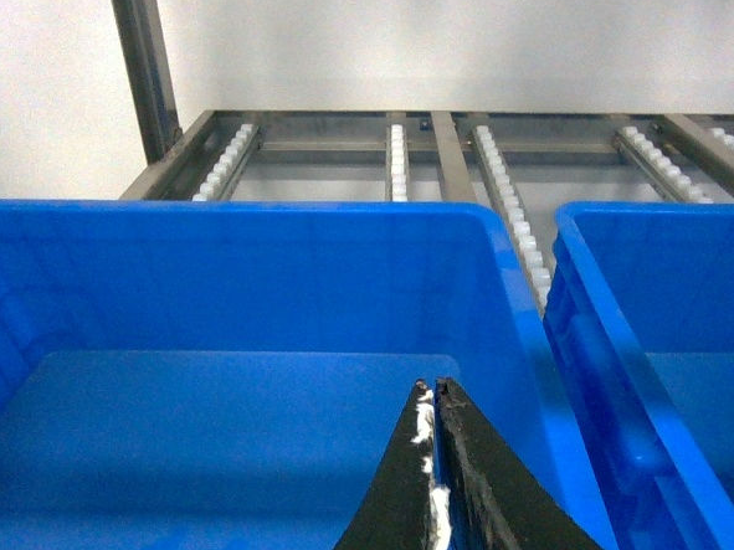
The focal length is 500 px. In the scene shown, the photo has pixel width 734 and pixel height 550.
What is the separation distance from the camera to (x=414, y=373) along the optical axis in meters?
0.453

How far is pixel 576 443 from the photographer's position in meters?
0.218

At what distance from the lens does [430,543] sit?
2.42 inches

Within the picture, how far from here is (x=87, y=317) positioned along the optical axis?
1.517 feet

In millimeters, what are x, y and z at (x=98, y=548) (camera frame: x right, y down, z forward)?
(-186, 190, 348)

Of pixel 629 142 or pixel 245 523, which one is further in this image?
pixel 629 142

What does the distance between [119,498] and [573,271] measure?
370 millimetres

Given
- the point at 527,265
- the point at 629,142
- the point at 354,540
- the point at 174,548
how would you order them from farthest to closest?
the point at 629,142, the point at 527,265, the point at 174,548, the point at 354,540

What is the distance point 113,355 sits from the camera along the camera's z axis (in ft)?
1.577

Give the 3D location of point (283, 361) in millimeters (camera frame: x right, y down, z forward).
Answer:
(-78, 81, 469)

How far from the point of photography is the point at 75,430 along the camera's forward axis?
419 millimetres

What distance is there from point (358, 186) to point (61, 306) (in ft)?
2.234

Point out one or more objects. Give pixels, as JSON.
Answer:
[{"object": "blue box", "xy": [226, 212]}]

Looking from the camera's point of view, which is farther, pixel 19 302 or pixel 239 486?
pixel 19 302

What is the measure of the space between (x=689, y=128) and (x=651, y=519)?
3.012 ft

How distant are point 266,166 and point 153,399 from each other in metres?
0.683

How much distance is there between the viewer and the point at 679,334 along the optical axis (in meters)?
0.453

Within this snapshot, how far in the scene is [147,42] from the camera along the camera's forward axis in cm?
79.2
